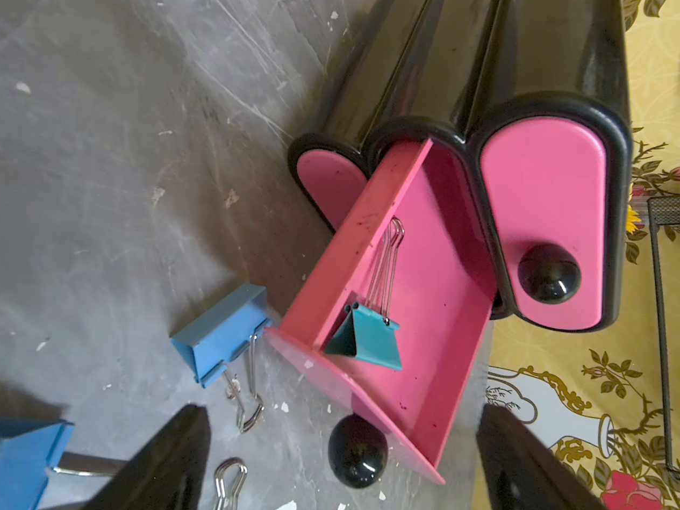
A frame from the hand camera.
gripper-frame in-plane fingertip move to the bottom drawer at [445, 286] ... Right: 8.2 cm and down: 7.7 cm
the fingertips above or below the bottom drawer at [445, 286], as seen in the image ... Below
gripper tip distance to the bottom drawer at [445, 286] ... 19.7 cm
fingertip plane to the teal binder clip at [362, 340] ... 7.5 cm
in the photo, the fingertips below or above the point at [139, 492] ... Above
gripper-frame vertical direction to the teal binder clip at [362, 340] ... Down
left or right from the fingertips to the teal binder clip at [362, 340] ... Right
